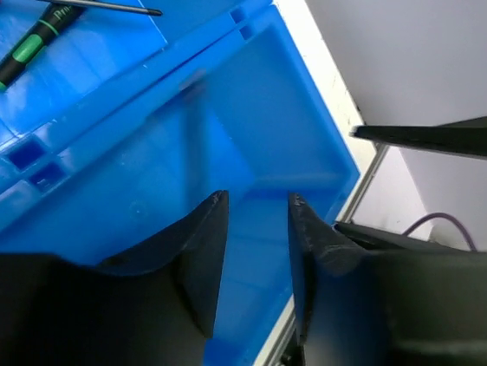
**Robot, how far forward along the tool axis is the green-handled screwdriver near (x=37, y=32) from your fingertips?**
Roughly 0.113 metres.

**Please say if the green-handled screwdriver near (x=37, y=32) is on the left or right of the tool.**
Left.

